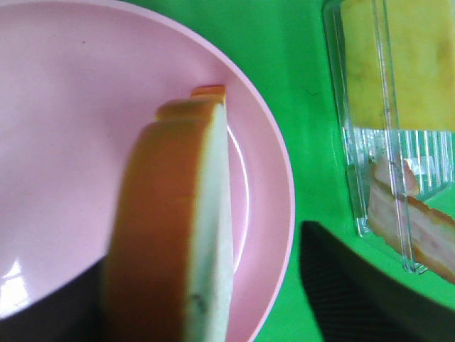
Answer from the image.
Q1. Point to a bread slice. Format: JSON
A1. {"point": [167, 235]}

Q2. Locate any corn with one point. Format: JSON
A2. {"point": null}

